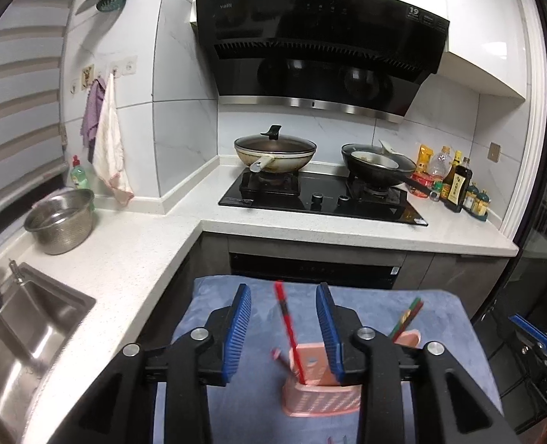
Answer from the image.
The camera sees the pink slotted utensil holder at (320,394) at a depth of 8.7 in.
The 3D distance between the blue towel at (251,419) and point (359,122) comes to 47.5 in.
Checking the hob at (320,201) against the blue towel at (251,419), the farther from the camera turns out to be the hob.
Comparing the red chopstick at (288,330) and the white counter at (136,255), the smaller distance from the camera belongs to the red chopstick.
